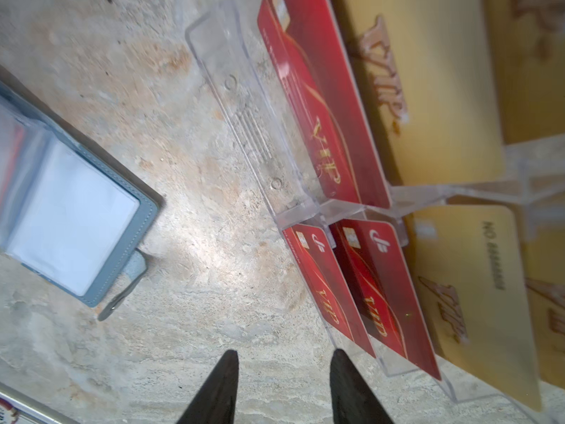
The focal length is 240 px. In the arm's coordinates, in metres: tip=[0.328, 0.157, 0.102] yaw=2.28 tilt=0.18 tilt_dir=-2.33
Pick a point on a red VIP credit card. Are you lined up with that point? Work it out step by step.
Red VIP credit card: pixel (306, 239)
Where the gripper would land: (279, 264)
Offset right in the image ≈ 0.017 m
Offset up in the image ≈ 0.030 m
Image right, in the arm's axes = (cos(yaw), sin(yaw)) = (cos(2.28), sin(2.28)) = (-0.651, 0.759)
Image up, in the arm's axes = (-sin(yaw), cos(yaw)) = (-0.759, -0.651)
Move = offset right × image right + offset up × image up = 0.017 × (-0.651, 0.759) + 0.030 × (-0.759, -0.651) = (-0.034, -0.007) m
Target = tip + move = (0.328, 0.157) + (-0.034, -0.007) = (0.294, 0.150) m
Distance to move = √((-0.034)² + (-0.007)²) = 0.035 m
Lined up (within 0.02 m)? 0.035 ≥ 0.02, so no
